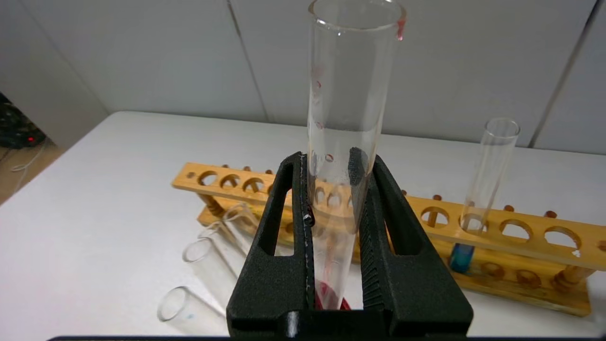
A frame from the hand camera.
1. Guess how far the varnished wooden rack at 497,237 is from the lens. Measure in m.
0.238 m
2. Camera distance of pixel 567,199? Measure in m.
0.345 m
3. Camera-to-pixel 583,130 range? Measure in m.
0.365 m
4. Compared with pixel 46,100, is pixel 565,283 farther from the camera? Write 1 for yes and 0 for no.
0
